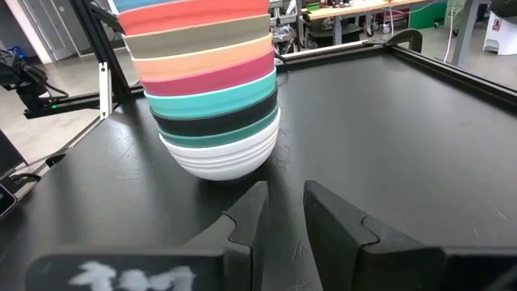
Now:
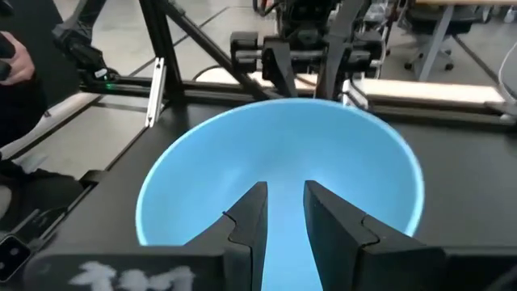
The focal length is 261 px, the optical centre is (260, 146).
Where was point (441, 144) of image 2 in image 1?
[339, 68]
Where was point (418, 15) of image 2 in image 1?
[317, 35]
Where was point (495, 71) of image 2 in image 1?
hidden
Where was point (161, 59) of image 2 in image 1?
[104, 63]
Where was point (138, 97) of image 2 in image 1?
[87, 109]
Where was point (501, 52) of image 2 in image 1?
hidden
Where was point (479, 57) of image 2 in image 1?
hidden
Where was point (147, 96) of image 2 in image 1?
[96, 102]
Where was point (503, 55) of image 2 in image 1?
hidden
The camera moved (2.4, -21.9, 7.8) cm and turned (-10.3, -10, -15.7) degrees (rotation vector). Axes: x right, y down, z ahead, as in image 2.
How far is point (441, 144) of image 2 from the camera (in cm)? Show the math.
In image 1: (339, 68)
Lens distortion: small
Corrected for the turn = (339, 68) rotated by (10.3, 10, 15.7) degrees = (428, 41)
Shift in y = 41 - 144 = -103 px
Pixels from centre = 41 - 146 = -105 px
Depth = (focal length * move down - pixels from centre * move ahead) / shift = (261 * (-21.9) - (-105) * 7.8) / (-103) = (-5715.9 - (-819)) / (-103) = -4896.9 / (-103) = 47.5 cm
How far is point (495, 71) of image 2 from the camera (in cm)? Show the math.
In image 1: hidden, so can't triangulate
Depth ≈ 251.8 cm
